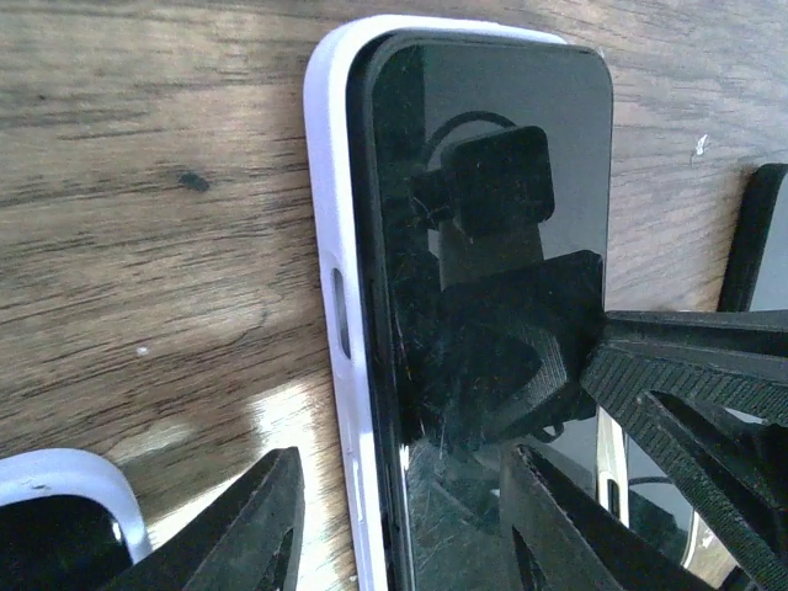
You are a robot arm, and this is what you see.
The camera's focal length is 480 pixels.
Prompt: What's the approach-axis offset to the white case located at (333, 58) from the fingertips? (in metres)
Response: 0.016 metres

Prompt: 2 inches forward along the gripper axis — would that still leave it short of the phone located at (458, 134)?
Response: no

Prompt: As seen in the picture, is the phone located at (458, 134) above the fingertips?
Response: yes

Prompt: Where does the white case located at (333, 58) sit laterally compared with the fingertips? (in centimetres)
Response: left 1.1 centimetres

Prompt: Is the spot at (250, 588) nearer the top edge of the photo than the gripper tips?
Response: no

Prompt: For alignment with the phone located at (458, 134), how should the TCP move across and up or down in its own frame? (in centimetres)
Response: right 1.1 centimetres; up 6.1 centimetres

